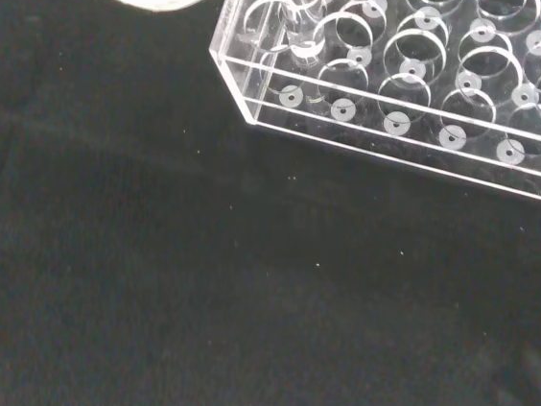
Determine whether the spot at <90, 179> is positioned at a distance of less than 0.17 m from the camera. (Y/N)
N
How far does the camera sit from the spot at <117, 161>? Report lengths in m. Just the number.
0.270
0.11 m — is the spot at <213, 218> closer than that to the camera? (Y/N)
N
Work out how far the spot at <484, 226> is from the camera's viewpoint. Report lengths in m. Just the number.
0.245
Depth estimate for the spot at <448, 121>, please. Report lengths in m. Just the number.
0.249
Tell me the distance between the camera and the spot at <202, 83>. Report lengths in m. Just the number.
0.272
Taking depth into account, what's the distance between the spot at <448, 121> and the spot at <117, 161>? Report lengths in m. Just the number.
0.148
What's the depth to the spot at <356, 280>? Report lengths in m. Just the number.
0.247
